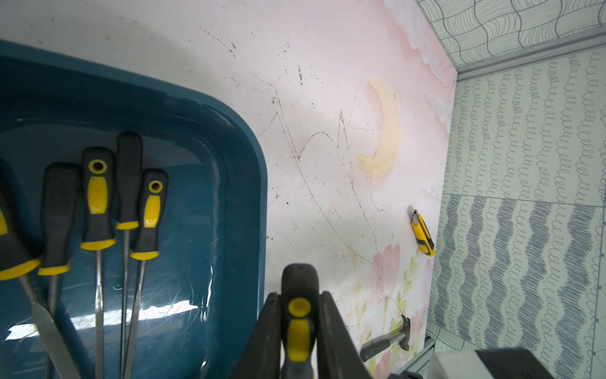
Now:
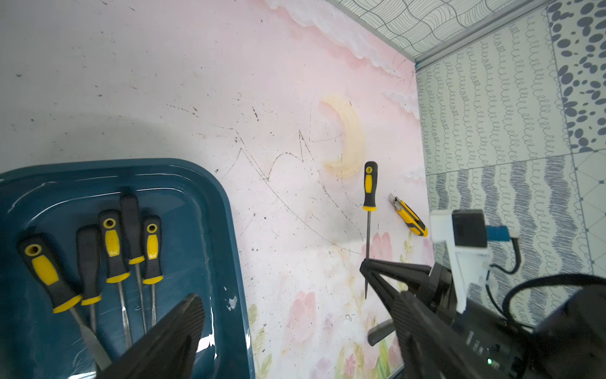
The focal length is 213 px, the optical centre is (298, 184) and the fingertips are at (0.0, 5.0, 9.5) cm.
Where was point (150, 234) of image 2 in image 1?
[151, 193]
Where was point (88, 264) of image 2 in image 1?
[57, 218]
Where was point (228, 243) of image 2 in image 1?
[254, 228]
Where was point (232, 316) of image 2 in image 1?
[238, 315]
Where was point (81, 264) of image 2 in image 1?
[45, 216]
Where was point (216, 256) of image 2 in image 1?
[228, 238]
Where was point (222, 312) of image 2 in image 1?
[223, 307]
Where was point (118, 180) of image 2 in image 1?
[120, 110]
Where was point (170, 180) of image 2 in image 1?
[188, 128]
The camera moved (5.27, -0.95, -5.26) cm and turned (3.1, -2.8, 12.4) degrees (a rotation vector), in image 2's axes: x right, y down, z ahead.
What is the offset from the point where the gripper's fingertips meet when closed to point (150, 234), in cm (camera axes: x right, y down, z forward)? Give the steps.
Same point in image 1: (151, 193)
Lens distortion: small
With the camera's turn undone = (151, 193) rotated by (-3.1, 2.8, -12.4) degrees = (171, 234)
Disparity in x = 171 - 150 = 21 px
Pixels from centre = 171 - 298 = -127 px
Depth = (focal length × move right - pixels from centre × move ahead) / disparity = (213 × 5.27 - (-127) × (-5.26)) / 21 = (1122.51 - 668.02) / 21 = 454.49 / 21 = 21.6 cm
Right of the camera ≈ -15.1 cm
Down from the camera ≈ 4.7 cm
Offset = (right, down, depth) - fingertips = (-15.1, 4.7, 21.6) - (0.0, 5.0, 9.5) = (-15.1, -0.3, 12.1) cm
Between the fingers? no
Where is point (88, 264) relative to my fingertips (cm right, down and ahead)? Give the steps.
Same point in image 1: (57, 218)
Lens distortion: small, but non-square pixels can throw off triangulation
Depth by eye ≈ 17.9 cm
Right of the camera ≈ -17.7 cm
Down from the camera ≈ 6.4 cm
Offset = (right, down, depth) - fingertips = (-17.7, 6.4, 17.9) - (0.0, 5.0, 9.5) = (-17.7, 1.4, 8.4) cm
Between the fingers? no
